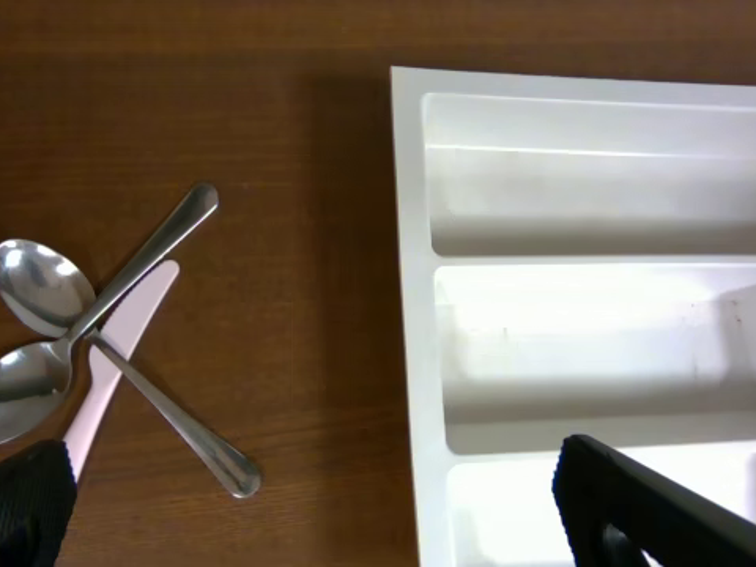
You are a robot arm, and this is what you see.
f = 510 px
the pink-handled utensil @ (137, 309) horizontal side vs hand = left
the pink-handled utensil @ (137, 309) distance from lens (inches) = 12
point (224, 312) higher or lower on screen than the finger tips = higher
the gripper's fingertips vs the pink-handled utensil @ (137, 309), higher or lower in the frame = lower
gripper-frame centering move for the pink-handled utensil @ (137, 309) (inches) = left: 4; down: 3
